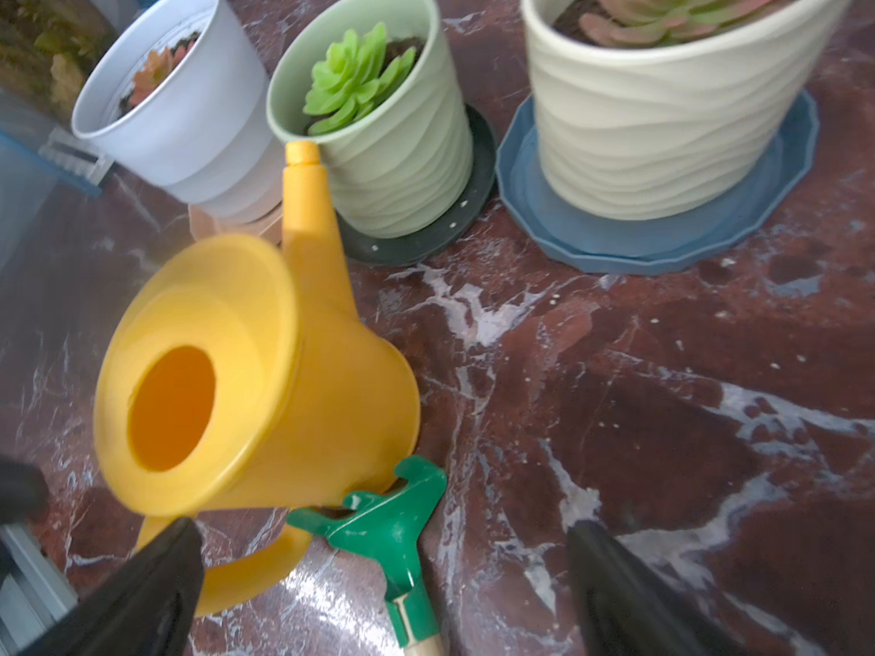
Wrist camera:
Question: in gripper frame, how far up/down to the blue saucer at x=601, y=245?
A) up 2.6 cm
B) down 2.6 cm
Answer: A

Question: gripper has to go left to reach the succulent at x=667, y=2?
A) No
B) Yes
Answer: A

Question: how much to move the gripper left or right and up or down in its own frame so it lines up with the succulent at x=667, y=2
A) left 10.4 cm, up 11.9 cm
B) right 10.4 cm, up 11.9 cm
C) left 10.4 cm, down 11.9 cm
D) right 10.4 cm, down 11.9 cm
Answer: B

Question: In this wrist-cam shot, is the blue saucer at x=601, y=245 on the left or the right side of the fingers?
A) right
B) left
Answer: A

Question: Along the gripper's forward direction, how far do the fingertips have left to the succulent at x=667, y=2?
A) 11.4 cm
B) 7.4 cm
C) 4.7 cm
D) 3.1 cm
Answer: A

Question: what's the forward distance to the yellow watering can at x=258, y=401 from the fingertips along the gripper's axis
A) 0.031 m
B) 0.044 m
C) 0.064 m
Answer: A

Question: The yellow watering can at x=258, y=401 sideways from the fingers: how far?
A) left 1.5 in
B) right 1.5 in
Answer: A

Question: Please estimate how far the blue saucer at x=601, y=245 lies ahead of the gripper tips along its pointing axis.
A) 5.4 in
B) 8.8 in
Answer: A

